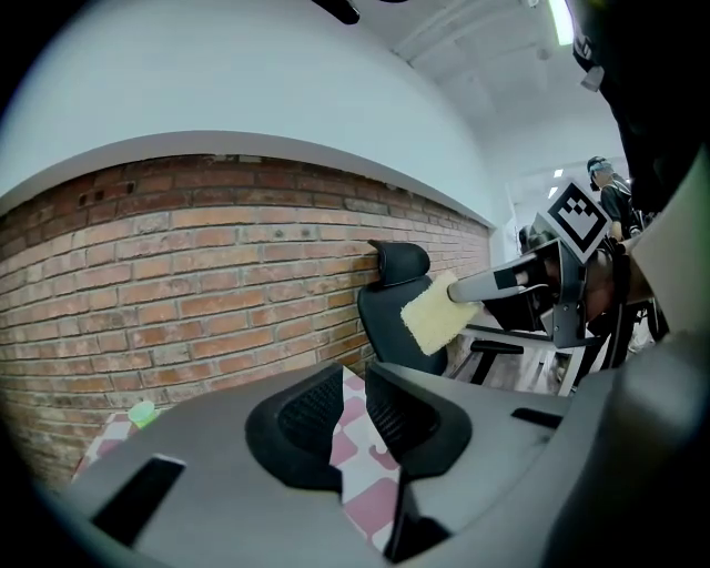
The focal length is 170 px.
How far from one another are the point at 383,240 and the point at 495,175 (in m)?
2.576

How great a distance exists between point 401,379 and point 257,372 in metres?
0.531

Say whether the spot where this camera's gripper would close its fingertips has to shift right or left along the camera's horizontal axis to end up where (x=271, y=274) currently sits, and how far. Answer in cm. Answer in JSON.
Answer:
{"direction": "left", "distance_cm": 25.9}

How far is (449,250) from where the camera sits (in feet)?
3.810

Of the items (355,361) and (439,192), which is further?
(439,192)

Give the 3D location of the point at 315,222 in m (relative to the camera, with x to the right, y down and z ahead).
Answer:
(-0.138, -0.208, 0.550)

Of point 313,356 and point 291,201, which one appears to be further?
point 313,356

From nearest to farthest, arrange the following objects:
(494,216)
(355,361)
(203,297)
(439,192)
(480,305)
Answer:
(480,305), (203,297), (355,361), (439,192), (494,216)

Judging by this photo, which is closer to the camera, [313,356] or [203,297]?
[203,297]

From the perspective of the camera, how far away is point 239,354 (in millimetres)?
409

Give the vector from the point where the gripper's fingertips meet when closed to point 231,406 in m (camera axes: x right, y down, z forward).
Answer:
(-0.057, -0.005, -0.062)

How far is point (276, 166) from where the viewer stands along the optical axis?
459 millimetres

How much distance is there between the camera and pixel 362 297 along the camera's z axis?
1.520 feet

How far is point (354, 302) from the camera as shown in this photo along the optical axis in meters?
0.649

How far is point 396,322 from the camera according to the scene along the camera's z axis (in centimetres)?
54.3

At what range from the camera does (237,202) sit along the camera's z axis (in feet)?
1.323

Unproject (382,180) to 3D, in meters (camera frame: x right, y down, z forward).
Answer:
(0.115, -0.447, 0.659)

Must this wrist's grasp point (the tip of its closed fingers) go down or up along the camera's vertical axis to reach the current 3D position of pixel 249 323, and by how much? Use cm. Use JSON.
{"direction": "down", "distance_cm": 6.4}

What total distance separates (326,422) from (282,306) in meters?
0.450

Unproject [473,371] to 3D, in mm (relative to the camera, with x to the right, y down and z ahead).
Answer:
(1231, 929, 1433)

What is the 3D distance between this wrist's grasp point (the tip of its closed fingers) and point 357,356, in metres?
0.604

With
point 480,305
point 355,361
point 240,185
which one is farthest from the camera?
point 355,361

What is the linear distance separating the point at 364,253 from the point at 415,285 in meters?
0.257

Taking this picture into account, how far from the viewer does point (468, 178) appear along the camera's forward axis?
1.156 metres

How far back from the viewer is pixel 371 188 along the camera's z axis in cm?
69.8

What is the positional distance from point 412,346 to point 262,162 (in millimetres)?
816

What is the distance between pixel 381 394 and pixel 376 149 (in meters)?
0.711
